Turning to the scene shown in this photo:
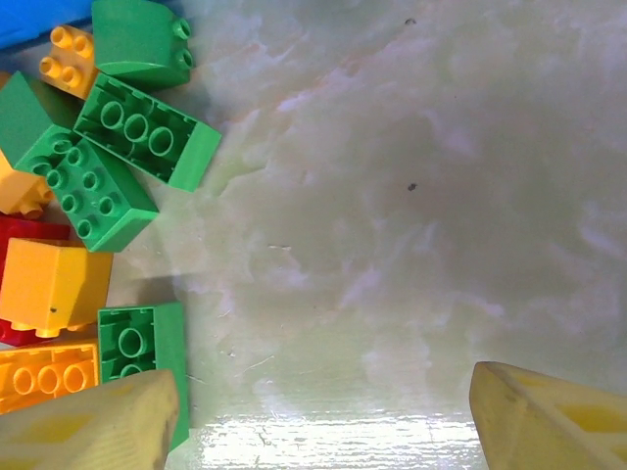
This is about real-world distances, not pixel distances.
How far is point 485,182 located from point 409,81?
53 mm

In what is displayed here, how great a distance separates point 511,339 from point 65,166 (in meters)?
0.215

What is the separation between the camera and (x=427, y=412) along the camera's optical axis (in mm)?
151

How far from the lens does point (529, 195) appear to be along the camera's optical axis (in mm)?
146

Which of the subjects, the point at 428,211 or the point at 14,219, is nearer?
the point at 428,211

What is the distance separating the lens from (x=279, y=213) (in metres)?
0.174

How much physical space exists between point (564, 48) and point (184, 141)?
160 mm

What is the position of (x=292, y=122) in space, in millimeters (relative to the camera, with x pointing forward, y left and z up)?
(175, 11, 52)

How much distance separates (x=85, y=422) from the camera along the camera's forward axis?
6.8 centimetres

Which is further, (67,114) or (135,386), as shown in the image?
(67,114)

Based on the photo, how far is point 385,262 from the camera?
16.0cm

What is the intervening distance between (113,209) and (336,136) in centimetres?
10.5

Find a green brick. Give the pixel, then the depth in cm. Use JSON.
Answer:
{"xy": [147, 357], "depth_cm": 17.0}

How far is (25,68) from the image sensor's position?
0.723ft

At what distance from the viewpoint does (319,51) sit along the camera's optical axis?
6.82 inches

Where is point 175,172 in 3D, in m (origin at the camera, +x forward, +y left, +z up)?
(0.163, 0.060, 0.027)

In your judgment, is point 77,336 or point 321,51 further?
point 77,336

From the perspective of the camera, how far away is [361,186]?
0.164m
